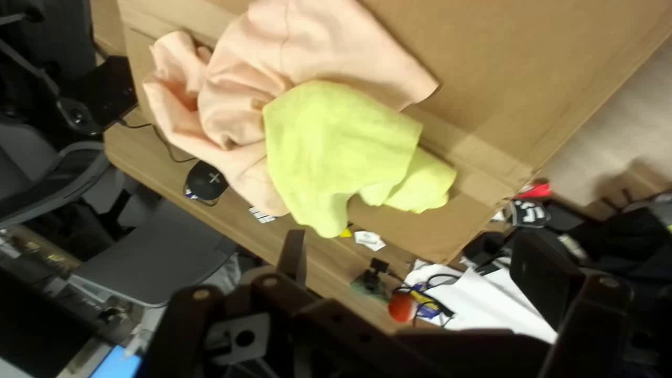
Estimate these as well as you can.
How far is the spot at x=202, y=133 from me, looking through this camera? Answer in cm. roughly 41.0 cm
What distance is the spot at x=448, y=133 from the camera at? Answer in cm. roughly 35.8 cm
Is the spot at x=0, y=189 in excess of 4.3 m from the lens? no
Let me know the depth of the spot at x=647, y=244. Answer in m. roughly 0.572 m
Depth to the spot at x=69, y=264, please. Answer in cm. roughly 223.6 cm
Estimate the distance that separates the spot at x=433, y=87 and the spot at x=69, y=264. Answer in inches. roughly 101.1 in
